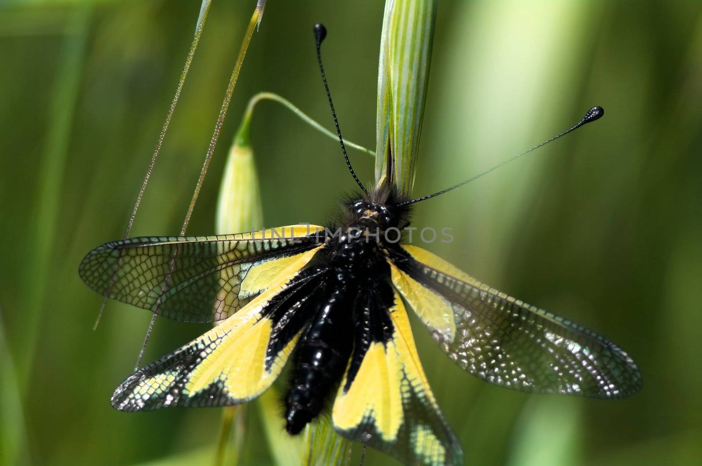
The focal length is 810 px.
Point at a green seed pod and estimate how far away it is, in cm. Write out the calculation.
Pixel: (239, 187)
Opposite edges: (237, 232), (246, 112)
Apparent size = √((246 - 237)² + (232 - 112)²) = 120 px
Actual size ≈ 1.1 cm
Distance = focal length · actual size / apparent size = 810 · 1.1 / 120 = 7.4 cm
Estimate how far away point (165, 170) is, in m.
0.095
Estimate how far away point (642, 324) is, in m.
0.100
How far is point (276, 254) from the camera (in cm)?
6.9
